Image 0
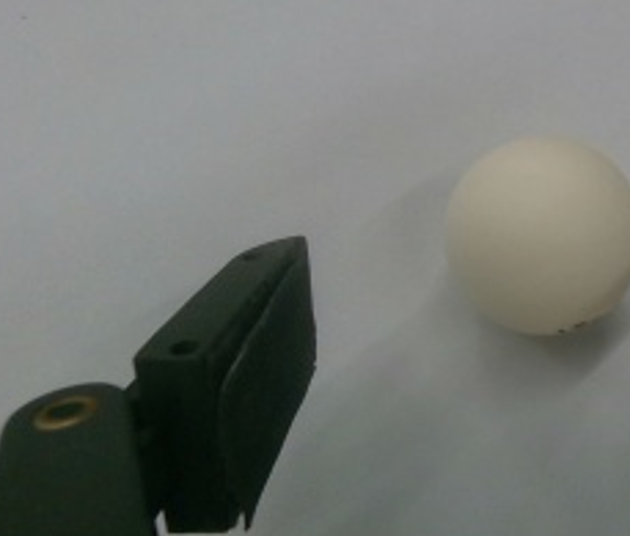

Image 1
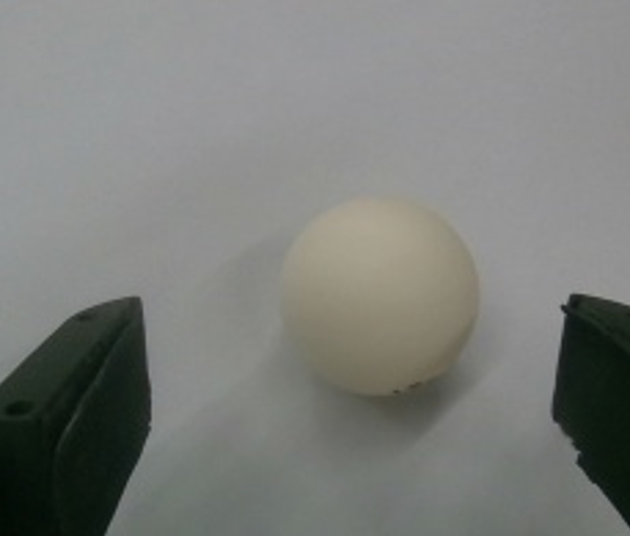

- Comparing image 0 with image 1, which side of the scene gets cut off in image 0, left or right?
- right
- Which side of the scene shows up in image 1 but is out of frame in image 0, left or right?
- right
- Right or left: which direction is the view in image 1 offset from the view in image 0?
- right
